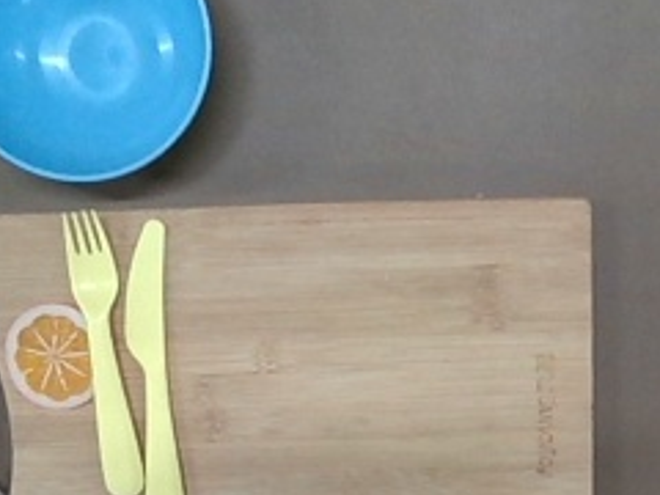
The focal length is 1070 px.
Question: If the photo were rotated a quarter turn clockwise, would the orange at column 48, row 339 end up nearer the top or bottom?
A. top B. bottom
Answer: A.

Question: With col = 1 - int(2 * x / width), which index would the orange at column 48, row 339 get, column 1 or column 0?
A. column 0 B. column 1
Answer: B.

